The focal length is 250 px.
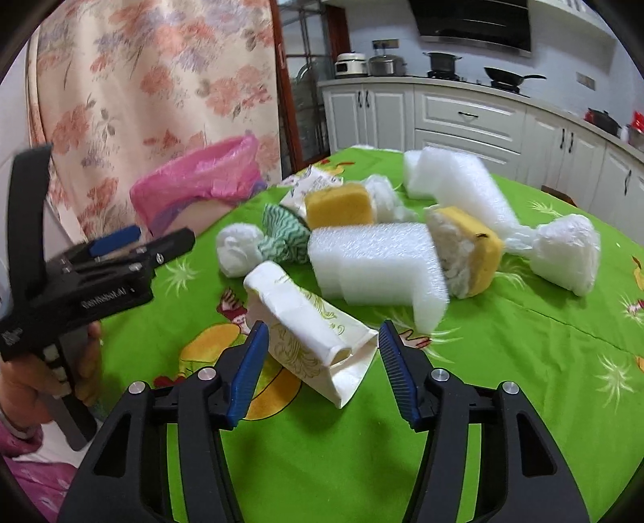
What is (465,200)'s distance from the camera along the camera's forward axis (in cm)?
16.8

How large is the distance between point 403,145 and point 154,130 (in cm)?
159.3

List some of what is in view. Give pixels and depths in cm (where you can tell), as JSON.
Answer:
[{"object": "printed cloth", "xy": [522, 382]}, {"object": "green-striped rag", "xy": [281, 237], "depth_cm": 20.6}, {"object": "flattened paper cup", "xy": [310, 334], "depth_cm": 11.3}]

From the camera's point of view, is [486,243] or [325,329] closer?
[325,329]

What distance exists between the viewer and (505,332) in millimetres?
142

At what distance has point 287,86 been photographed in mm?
1540

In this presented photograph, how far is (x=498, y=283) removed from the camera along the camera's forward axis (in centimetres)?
17.5

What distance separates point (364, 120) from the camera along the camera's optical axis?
5.305 feet

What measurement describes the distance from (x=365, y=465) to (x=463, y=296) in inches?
5.34

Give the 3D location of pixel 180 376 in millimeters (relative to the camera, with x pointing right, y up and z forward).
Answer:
(-112, -86, 156)

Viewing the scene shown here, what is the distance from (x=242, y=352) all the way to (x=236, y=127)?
0.669 meters

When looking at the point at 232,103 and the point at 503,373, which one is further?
the point at 232,103

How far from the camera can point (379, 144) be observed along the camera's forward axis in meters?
1.678

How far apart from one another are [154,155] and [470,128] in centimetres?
161.2

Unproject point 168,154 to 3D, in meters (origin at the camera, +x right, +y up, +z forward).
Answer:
(-0.363, 0.261, 0.457)

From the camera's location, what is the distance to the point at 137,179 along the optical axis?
0.433 m

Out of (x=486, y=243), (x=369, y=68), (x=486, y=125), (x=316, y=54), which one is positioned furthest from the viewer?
(x=316, y=54)

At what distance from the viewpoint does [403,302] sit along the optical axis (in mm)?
168
